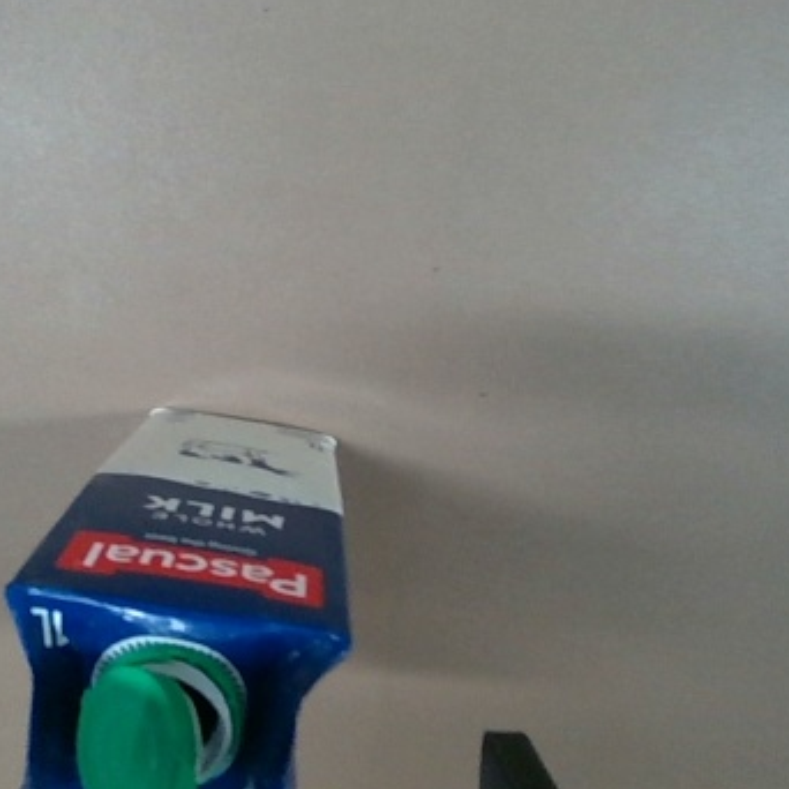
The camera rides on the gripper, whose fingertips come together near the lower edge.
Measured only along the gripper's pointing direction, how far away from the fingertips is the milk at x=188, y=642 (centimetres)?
approx. 1.0 cm

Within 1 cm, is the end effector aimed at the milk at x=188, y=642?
no

